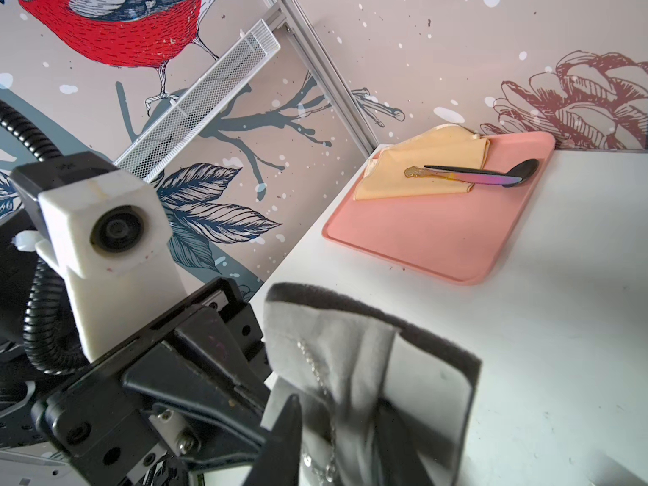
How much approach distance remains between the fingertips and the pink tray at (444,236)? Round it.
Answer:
34 cm along the approach axis.
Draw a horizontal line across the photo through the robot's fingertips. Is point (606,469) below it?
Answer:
Yes.
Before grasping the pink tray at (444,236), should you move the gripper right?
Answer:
Yes
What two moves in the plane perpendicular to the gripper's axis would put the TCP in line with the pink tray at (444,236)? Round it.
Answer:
It's 17 cm right and 10 cm down in the gripper's frame.
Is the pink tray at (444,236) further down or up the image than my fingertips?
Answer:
The pink tray at (444,236) is further up in the image.
